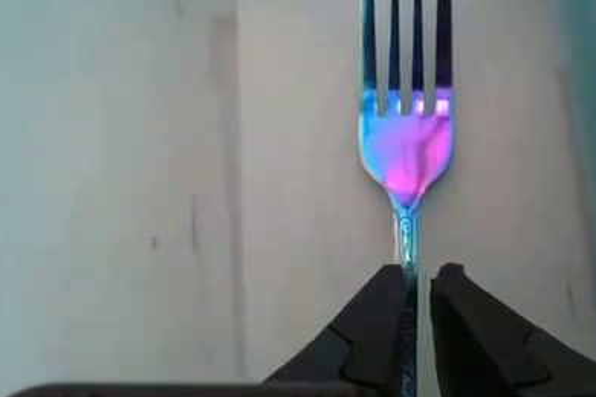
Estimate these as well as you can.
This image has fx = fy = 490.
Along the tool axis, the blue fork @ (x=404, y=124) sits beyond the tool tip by 3 cm.
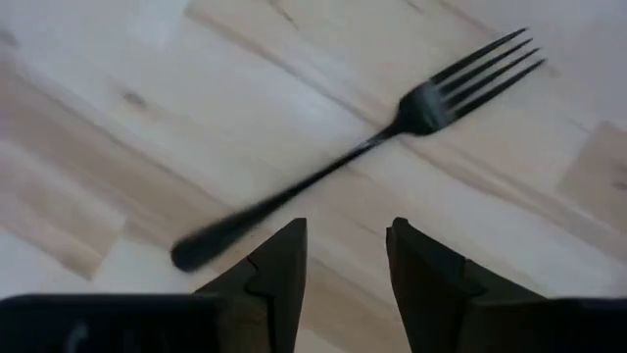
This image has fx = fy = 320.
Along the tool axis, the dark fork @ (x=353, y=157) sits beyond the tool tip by 7 cm.
